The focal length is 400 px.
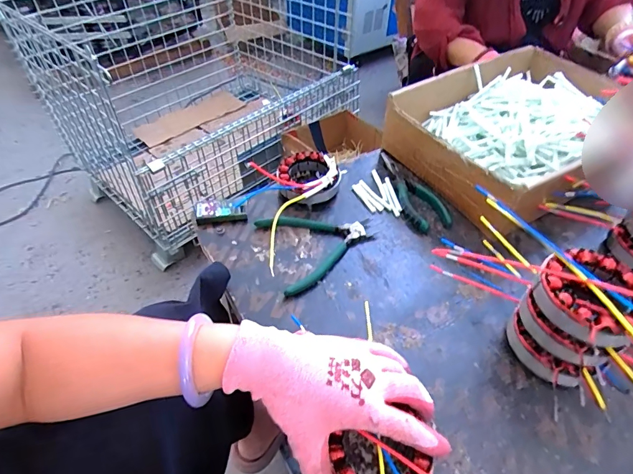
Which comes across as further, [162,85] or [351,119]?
[162,85]

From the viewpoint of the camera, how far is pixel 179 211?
3.496 ft

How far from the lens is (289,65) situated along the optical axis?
1.569 m

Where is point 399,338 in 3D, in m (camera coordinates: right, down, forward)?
(0.086, 0.106, 0.416)

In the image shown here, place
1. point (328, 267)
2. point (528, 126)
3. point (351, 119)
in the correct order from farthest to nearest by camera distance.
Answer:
1. point (351, 119)
2. point (528, 126)
3. point (328, 267)

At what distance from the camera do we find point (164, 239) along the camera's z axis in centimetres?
109.1

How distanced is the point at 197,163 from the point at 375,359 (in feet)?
2.706

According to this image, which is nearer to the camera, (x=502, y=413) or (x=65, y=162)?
(x=502, y=413)

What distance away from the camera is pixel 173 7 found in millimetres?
1562

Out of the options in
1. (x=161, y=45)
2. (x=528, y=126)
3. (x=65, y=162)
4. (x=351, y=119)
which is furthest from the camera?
(x=161, y=45)

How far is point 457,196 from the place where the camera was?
0.523 meters

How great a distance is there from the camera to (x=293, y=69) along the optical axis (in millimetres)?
1562

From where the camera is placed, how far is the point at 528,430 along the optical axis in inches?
14.17

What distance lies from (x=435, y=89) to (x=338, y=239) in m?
0.293

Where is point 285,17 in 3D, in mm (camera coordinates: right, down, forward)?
(-110, -764, 1376)

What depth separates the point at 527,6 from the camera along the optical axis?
0.906 m

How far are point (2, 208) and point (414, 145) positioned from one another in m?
1.572

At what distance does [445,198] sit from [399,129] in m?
0.119

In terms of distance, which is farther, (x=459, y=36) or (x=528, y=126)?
(x=459, y=36)

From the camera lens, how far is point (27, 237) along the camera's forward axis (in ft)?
4.217

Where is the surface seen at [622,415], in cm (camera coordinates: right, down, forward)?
(27.7, 16.2, 37.1)

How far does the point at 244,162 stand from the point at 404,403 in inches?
35.20

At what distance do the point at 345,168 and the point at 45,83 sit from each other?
108.1 cm
